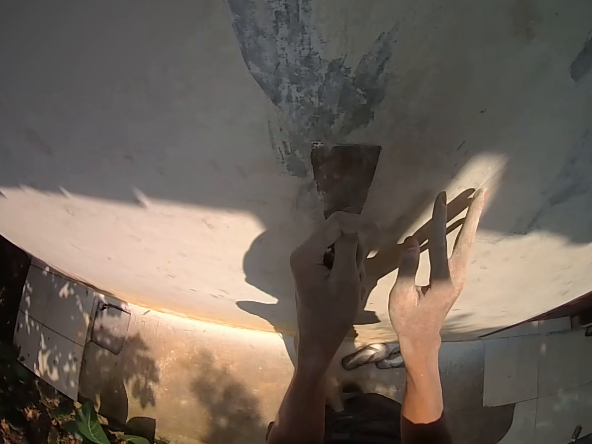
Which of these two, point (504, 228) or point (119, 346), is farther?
point (119, 346)

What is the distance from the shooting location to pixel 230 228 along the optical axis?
1.351ft

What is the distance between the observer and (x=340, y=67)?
17.4 cm

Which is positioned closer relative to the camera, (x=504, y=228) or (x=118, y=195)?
(x=504, y=228)

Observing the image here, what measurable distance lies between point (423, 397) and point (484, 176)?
0.260 meters

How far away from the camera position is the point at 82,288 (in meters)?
1.710

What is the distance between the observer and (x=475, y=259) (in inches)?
15.90

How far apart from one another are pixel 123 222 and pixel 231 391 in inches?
51.20

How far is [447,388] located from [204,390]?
1.294 m

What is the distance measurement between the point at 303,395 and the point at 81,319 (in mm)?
2058

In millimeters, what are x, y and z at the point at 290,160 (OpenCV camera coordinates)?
(-5, -54, 266)

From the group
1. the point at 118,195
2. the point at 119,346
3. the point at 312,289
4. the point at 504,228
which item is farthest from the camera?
the point at 119,346

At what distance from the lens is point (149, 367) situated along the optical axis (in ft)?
4.889

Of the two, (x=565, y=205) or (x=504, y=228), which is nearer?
(x=565, y=205)

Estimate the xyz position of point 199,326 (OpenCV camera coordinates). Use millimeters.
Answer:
(-551, 584, 1591)

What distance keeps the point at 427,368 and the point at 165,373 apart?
1.631 m

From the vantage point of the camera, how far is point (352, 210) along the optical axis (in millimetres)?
248

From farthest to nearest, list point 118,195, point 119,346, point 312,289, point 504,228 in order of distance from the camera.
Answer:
point 119,346
point 118,195
point 504,228
point 312,289

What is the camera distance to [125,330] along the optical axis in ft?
5.217

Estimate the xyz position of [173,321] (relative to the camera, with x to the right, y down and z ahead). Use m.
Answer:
(-0.711, 0.571, 1.601)

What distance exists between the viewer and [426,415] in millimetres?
304

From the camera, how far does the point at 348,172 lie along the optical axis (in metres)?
0.243

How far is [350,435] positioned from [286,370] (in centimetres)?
114.0
